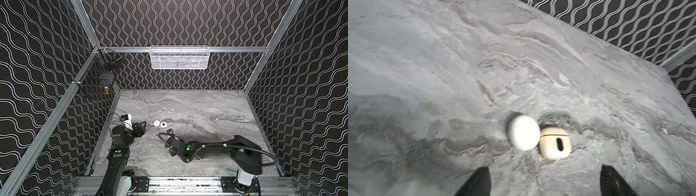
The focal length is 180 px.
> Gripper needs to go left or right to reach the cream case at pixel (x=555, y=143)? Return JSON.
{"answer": "right"}
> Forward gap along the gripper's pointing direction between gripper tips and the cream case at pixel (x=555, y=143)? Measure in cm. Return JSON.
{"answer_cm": 14.3}
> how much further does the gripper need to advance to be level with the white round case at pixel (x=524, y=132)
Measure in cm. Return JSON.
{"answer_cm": 14.2}
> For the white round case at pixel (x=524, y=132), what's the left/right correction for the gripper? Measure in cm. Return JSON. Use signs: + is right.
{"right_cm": -3.1}
